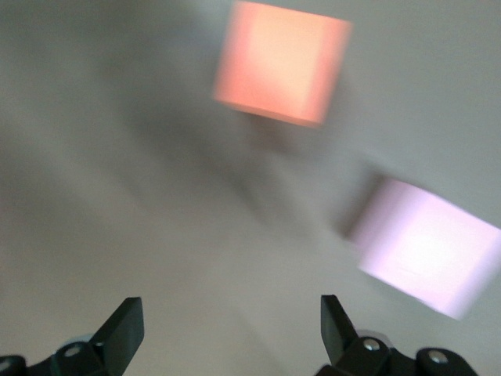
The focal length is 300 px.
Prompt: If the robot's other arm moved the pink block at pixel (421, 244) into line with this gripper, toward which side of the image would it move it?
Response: Left.

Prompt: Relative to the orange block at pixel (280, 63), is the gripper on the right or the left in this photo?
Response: Left.

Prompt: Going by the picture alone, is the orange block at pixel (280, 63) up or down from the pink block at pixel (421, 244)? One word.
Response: Up.

